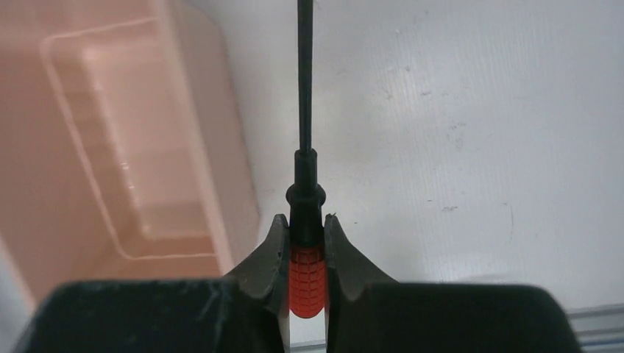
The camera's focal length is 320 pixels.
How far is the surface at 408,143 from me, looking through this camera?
It's 34.7 cm away.
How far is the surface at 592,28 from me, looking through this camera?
It's 29.2 cm away.
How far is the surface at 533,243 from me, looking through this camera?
It's 36.9 cm away.
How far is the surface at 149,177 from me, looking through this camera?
It's 39.6 cm away.
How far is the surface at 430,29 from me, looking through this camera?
It's 30.8 cm away.
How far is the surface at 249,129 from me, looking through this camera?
It's 36.2 cm away.
